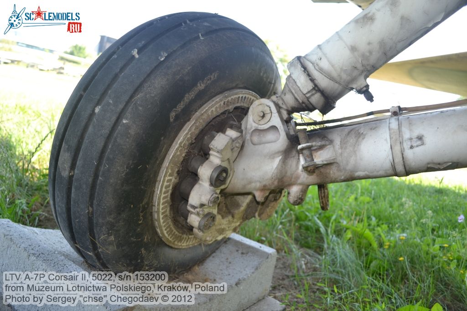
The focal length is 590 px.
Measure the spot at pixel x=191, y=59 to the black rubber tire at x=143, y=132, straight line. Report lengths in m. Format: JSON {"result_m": 0.22}
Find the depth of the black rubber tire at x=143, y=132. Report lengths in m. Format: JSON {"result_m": 1.39}
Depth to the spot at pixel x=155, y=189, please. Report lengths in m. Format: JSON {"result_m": 1.49}
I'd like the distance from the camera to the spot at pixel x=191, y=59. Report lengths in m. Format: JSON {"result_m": 1.45}
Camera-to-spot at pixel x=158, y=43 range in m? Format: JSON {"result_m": 1.44}
